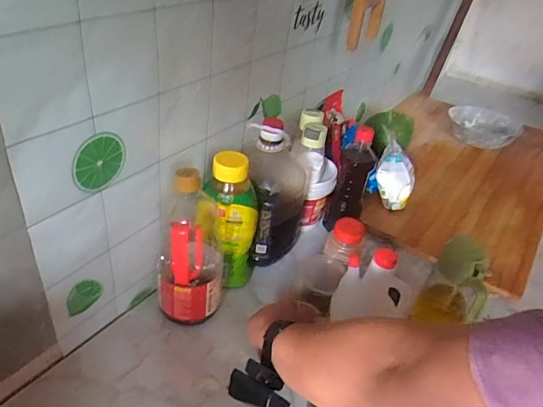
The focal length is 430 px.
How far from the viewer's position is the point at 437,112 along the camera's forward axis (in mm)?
1634

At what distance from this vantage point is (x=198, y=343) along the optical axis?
661mm

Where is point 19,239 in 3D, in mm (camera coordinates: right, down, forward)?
(-277, 40, 455)

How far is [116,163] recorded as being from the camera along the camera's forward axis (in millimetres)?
532

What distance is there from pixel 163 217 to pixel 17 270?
0.23 metres

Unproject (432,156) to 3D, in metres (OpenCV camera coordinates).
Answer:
(0.477, -0.139, 1.321)

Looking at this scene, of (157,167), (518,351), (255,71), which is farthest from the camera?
(255,71)

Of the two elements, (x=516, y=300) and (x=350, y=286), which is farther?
(x=516, y=300)

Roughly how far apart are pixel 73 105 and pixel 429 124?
1.32m

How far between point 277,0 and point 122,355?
2.035ft

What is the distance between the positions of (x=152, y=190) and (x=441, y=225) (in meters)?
0.69

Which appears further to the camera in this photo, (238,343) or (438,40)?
(438,40)

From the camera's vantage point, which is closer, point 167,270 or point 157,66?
point 157,66

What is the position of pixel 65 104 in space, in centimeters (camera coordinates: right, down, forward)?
(-21.7, -10.4, 43.8)

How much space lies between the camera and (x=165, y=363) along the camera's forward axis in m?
0.62

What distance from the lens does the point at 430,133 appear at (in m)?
1.46

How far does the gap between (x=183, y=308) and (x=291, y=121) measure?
465mm

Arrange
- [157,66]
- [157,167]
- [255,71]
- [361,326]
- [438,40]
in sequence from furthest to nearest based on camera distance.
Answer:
[438,40] > [255,71] > [157,167] > [157,66] > [361,326]

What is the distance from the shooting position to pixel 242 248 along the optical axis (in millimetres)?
718

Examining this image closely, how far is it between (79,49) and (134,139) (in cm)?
24.9

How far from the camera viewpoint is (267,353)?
1.602 ft

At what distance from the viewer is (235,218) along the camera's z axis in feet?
2.23

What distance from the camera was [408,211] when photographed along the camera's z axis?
1.04 meters
